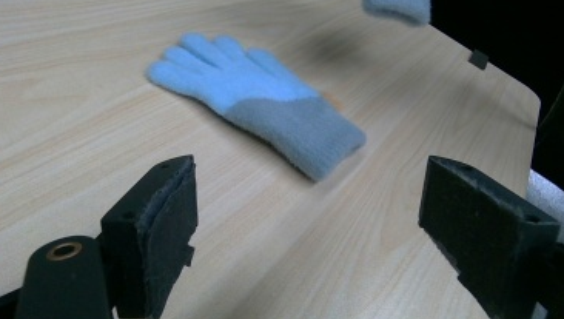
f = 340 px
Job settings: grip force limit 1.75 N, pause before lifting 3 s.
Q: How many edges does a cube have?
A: A cube has 12 edges.
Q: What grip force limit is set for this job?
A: The grip force limit is 1.75 N.
Q: Depth of the flat glove at x=258, y=97 from the viewer? In centimeters, please.
A: 20.0 cm.
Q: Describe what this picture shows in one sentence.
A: A blue and grey knitted glove lies on a light wood-grain table, with black gripper jaws at the left and right and part of another blue item at the top edge.
Q: How far does the point at x=88, y=278 lie from the point of view of this shot? In centimeters, please.
A: 5.6 cm.
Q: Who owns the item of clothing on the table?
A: The photo can't tell.
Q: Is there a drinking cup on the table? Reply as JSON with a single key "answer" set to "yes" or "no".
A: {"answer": "no"}
